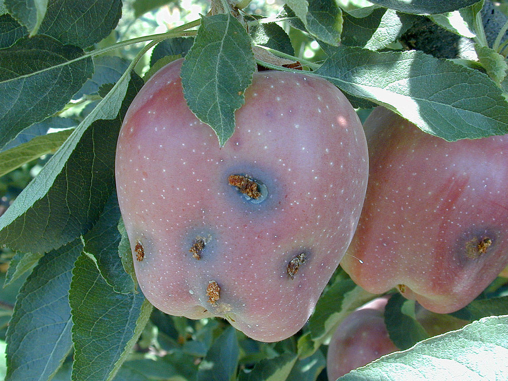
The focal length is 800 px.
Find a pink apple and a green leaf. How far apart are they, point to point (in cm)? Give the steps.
Pink apple: at (241, 200), depth ≈ 22.8 cm
Green leaf: at (218, 72), depth ≈ 22.9 cm
Offset across the image ≈ 3.7 cm
Depth offset = 22.9 − 22.8 = 0.1 cm
Straight-line distance = √(offset across the image² + depth offset²) = √(3.7² + 0.1²) = 3.7 cm
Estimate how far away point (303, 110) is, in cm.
22.9
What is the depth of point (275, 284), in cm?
23.8
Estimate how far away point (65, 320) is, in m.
0.312
